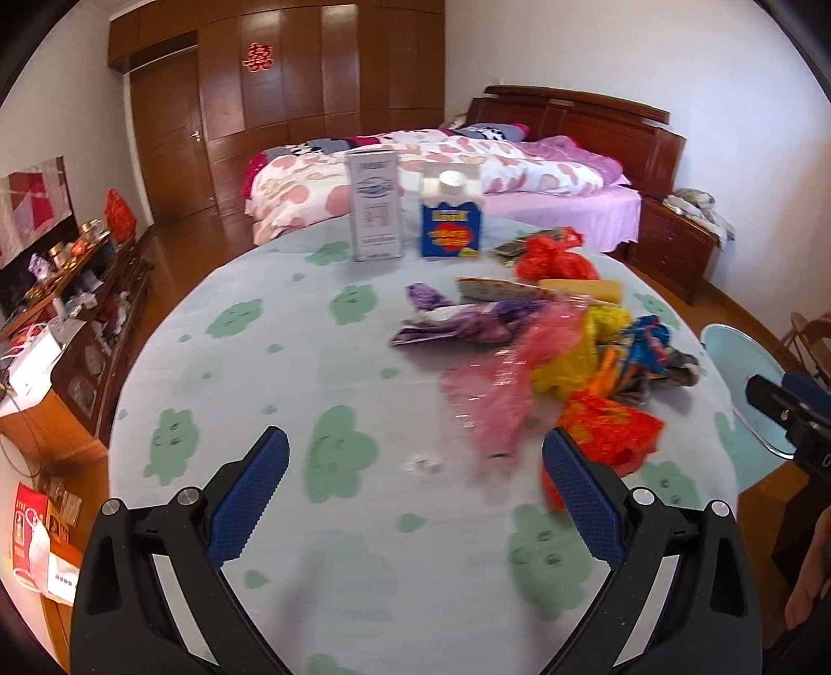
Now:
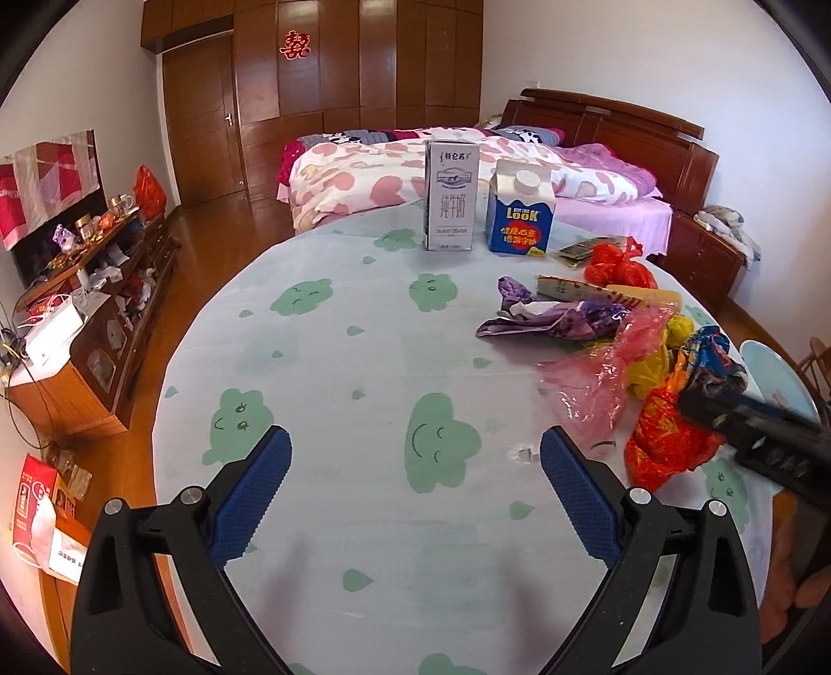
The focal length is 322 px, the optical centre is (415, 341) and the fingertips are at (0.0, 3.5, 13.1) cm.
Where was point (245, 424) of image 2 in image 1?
[177, 441]
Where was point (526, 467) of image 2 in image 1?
[420, 478]
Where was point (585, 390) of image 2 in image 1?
[480, 398]
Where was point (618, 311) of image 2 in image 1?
[539, 309]
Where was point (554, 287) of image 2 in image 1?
[476, 289]
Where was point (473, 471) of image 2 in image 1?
[368, 482]
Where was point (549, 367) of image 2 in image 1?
[451, 374]
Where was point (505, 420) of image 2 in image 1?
[405, 430]
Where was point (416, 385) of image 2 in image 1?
[324, 398]
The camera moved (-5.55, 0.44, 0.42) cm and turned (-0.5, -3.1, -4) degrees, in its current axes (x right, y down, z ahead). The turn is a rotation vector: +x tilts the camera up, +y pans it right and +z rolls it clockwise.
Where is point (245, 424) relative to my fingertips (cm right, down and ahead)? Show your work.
In image 1: (177, 441)
Lens distortion: too large to triangulate
Depth by eye ~ 17.8 cm
Right of the camera ~ -10.8 cm
Down from the camera ~ 5.3 cm
Offset = (right, down, depth) - fingertips = (-10.8, 5.3, 17.8) - (0.0, 3.5, 13.1) = (-10.8, 1.8, 4.7) cm
Would closing now pinch that exact spot? no
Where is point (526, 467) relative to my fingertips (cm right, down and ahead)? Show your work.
In image 1: (420, 478)
Lens distortion: too large to triangulate
Depth by eye ~ 16.6 cm
Right of the camera ~ 6.3 cm
Down from the camera ~ 7.2 cm
Offset = (right, down, depth) - fingertips = (6.3, 7.2, 16.6) - (0.0, 3.5, 13.1) = (6.3, 3.7, 3.5) cm
Would closing now pinch that exact spot? no
